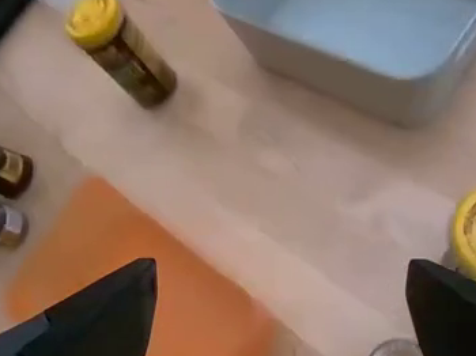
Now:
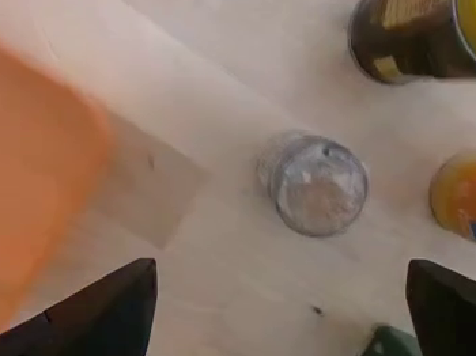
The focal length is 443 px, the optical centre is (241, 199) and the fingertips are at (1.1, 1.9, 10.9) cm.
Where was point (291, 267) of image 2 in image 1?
out of view
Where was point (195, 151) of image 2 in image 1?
[322, 347]
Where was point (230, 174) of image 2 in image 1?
out of view
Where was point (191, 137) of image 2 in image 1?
[321, 338]
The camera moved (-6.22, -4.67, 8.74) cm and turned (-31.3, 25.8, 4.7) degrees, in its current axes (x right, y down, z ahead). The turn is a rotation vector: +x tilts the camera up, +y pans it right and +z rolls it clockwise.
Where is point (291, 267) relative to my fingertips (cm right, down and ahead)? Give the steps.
Match in image 1: out of view, so can't triangulate
Estimated depth: about 23.9 cm
Right of the camera = (x - centre x) * depth / focal length = (291 - 241) * 23.9 / 443 = 2.7 cm
Down from the camera = (y - centre y) * depth / focal length = (267 - 199) * 23.9 / 443 = 3.7 cm
Offset = (right, down, depth) - fingertips = (2.7, 3.7, 23.9) - (1.1, 1.9, 10.9) = (1.6, 1.8, 13.0) cm
Is that point where the fingertips would close? no
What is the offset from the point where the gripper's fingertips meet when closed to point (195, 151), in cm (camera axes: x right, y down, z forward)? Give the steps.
Match in image 1: (322, 347)
Lens distortion: small
Without the rotation = (322, 347) rotated by (31.3, -25.8, -4.7) degrees = (116, 96)
Parallax in x = 116 - 195 = -79 px
Pixels from centre = 116 - 241 = -125 px
Depth = (focal length * move right - pixels from centre * move ahead) / parallax = (443 * (-6.22) - (-125) * 8.74) / (-79) = (-2755.46 - (-1092.5)) / (-79) = -1662.96 / (-79) = 21.1 cm
Right of the camera = (x - centre x) * depth / focal length = (195 - 241) * 21.1 / 443 = -2.2 cm
Down from the camera = (y - centre y) * depth / focal length = (151 - 199) * 21.1 / 443 = -2.3 cm
Offset = (right, down, depth) - fingertips = (-2.2, -2.3, 21.1) - (1.1, 1.9, 10.9) = (-3.3, -4.2, 10.2) cm
Is that point where the fingertips would close? no
